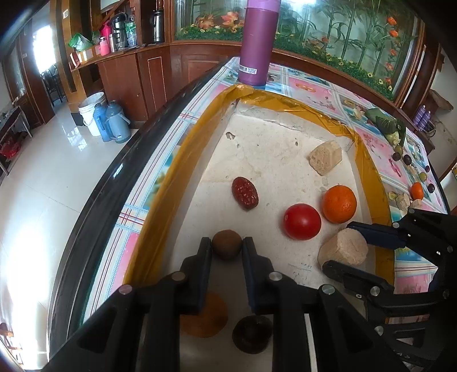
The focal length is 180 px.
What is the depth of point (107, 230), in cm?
12.7
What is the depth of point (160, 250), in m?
0.102
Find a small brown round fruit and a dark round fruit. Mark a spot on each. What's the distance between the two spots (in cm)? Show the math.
Small brown round fruit: at (226, 245), depth ≈ 11.2 cm
Dark round fruit: at (251, 333), depth ≈ 8.2 cm
Gap in the image plane ≈ 5.3 cm
Depth gap = 11.2 - 8.2 = 3.0 cm
Straight-line distance = √(gap in the image plane² + depth gap²) = √(5.3² + 3.0²) = 6.1 cm
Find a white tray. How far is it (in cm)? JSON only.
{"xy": [274, 134], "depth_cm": 20.3}
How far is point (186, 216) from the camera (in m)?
0.139
